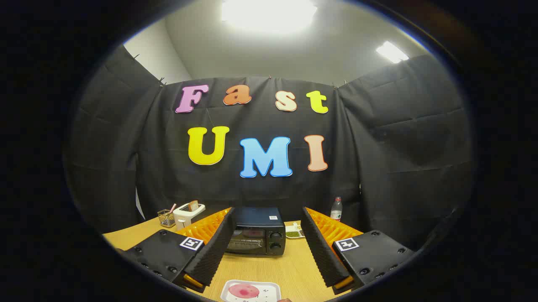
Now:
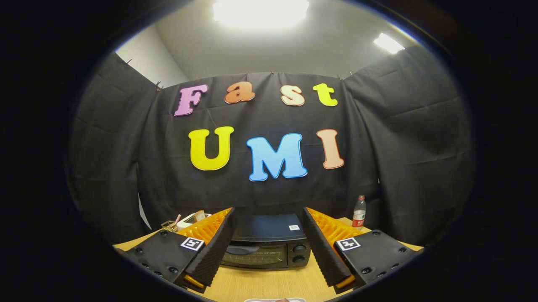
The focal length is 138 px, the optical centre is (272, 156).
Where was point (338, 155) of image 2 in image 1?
[322, 159]
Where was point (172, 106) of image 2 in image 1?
[174, 103]
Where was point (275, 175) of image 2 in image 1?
[263, 173]
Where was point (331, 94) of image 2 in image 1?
[323, 101]
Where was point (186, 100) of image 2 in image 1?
[188, 98]
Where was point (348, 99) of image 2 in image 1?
[339, 107]
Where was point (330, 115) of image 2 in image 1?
[319, 122]
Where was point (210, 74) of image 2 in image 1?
[212, 74]
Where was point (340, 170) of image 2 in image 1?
[323, 173]
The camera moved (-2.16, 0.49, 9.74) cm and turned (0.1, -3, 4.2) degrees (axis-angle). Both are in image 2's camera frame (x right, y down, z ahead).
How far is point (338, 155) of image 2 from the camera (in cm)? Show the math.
In image 1: (322, 159)
Lens distortion: small
Corrected for the turn = (322, 159) rotated by (-0.1, 3, -4.2) degrees = (330, 155)
Shift in x = 330 - 338 = -8 px, too small to triangulate
Depth: about 87.7 cm
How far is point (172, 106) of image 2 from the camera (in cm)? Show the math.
In image 1: (174, 103)
Lens distortion: too large to triangulate
Depth: about 89.2 cm
